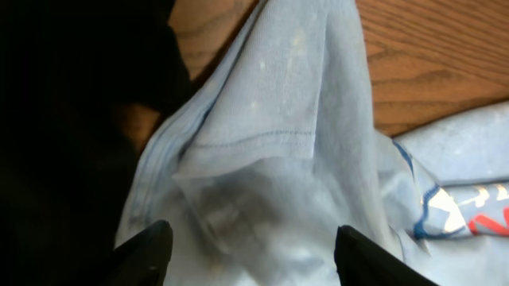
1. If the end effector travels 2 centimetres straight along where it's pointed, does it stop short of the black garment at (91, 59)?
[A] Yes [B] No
A
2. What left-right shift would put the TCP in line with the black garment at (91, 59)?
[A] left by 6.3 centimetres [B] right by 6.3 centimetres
A
